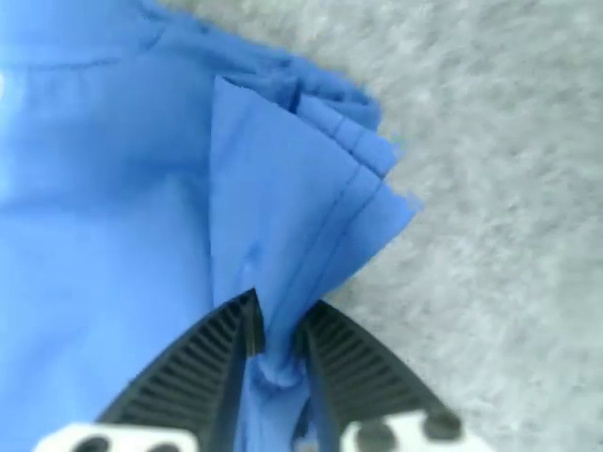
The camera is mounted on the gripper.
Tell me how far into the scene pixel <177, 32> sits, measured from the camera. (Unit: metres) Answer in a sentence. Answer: In this image, the depth of pixel <177, 32> is roughly 0.137 metres.
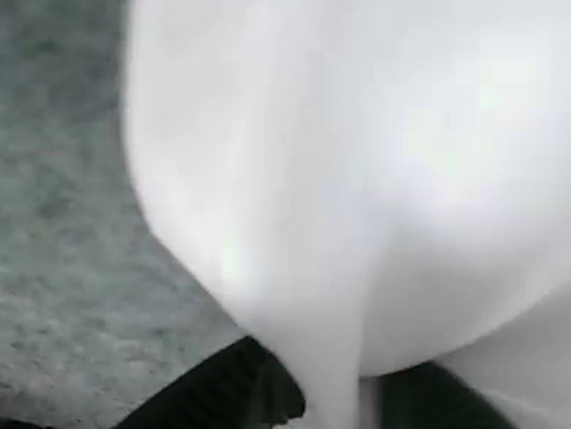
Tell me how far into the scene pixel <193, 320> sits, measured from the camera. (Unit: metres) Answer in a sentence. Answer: In this image, the depth of pixel <193, 320> is roughly 0.112 metres.
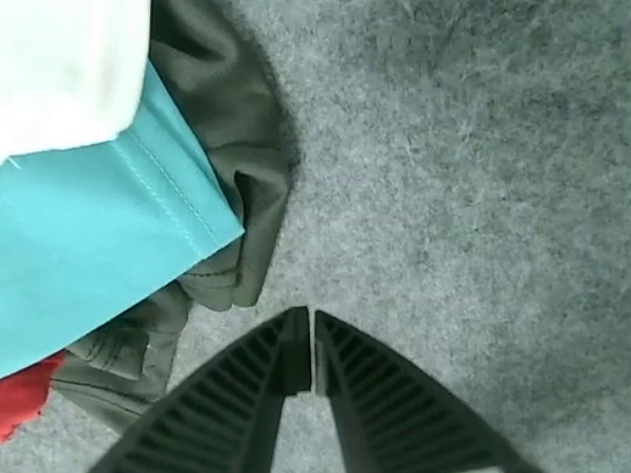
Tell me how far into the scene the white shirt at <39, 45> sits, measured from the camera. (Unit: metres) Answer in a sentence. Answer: In this image, the depth of the white shirt at <39, 45> is roughly 0.162 metres.
